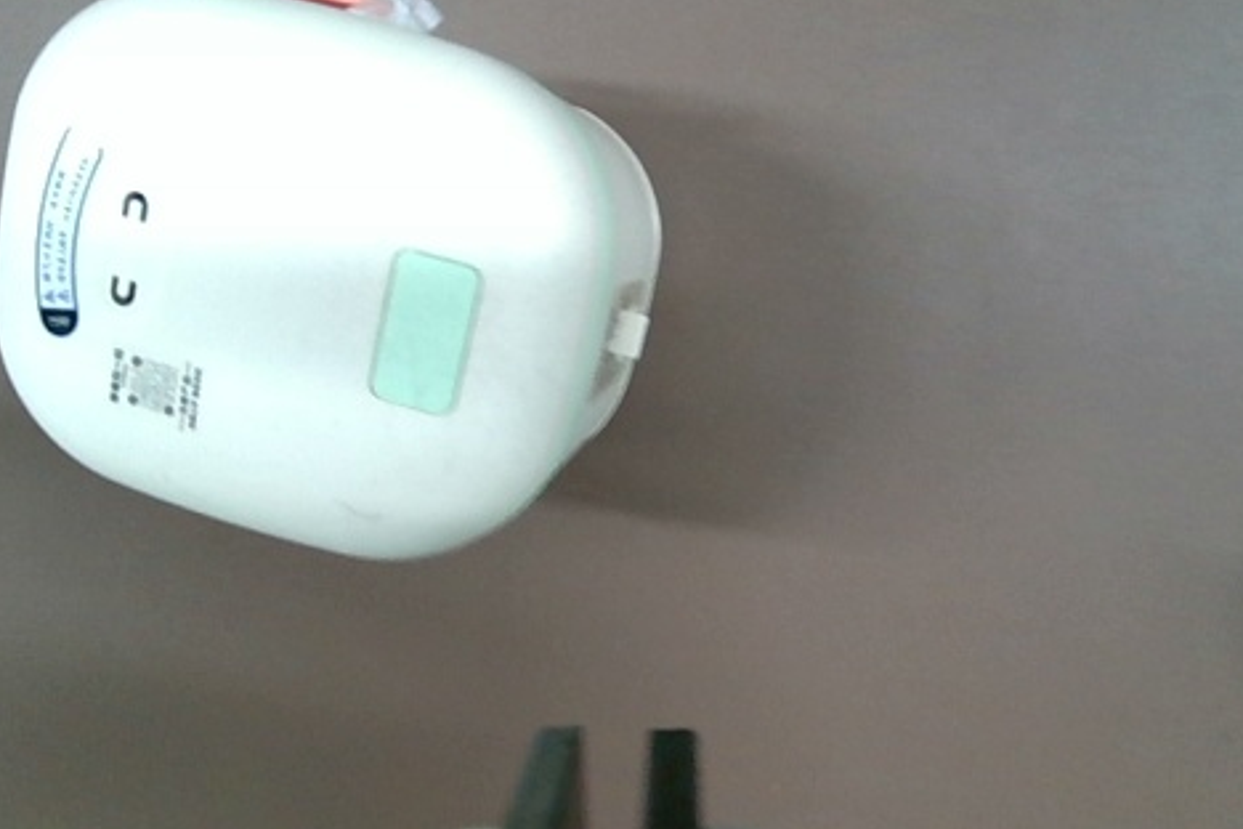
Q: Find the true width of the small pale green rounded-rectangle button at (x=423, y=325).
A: 25 mm
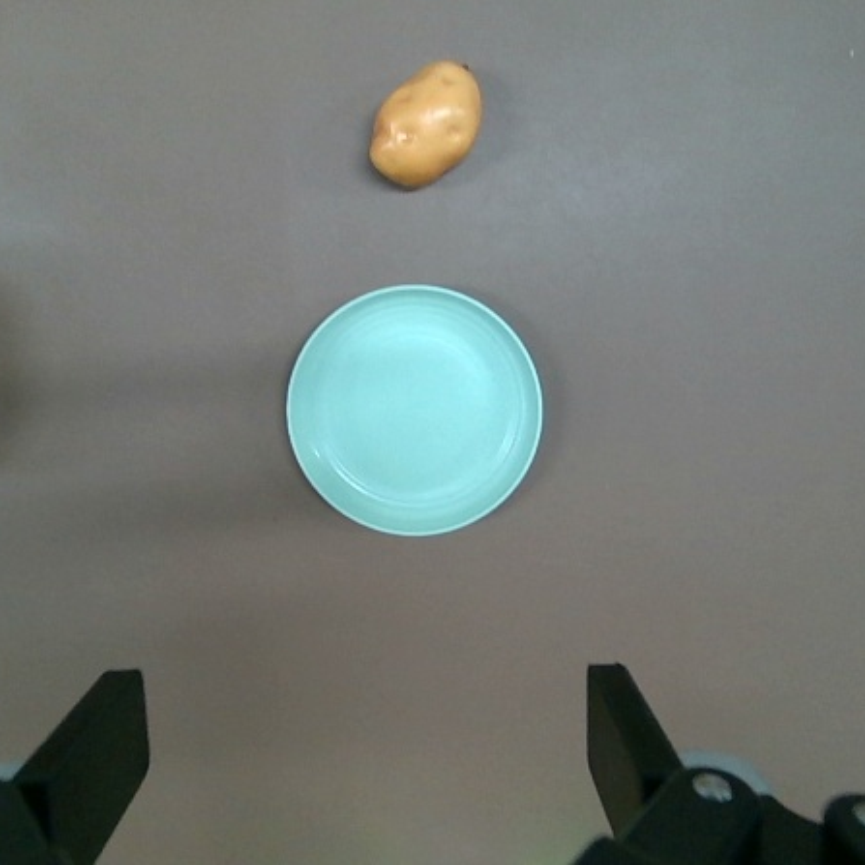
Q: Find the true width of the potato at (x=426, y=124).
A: 89 mm
